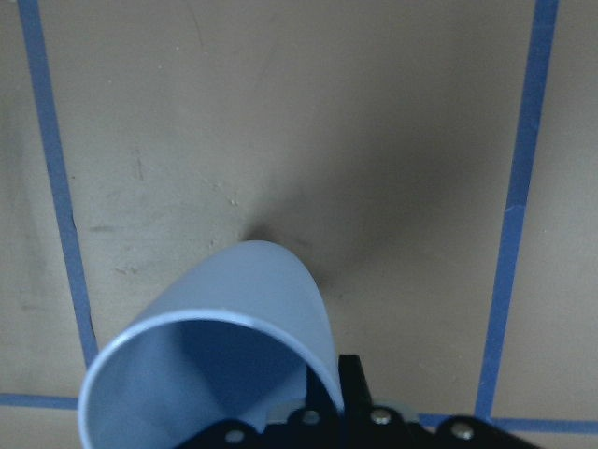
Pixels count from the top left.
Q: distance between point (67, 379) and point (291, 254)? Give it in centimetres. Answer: Approximately 17.2 cm.
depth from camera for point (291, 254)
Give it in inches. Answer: Approximately 8.6 in.
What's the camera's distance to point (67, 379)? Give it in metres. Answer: 0.270 m or so.
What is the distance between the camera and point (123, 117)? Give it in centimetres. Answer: Depth: 21.5 cm.
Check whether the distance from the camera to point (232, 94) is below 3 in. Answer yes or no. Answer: No.
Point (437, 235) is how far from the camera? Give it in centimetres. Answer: The camera is 22.4 cm from point (437, 235).
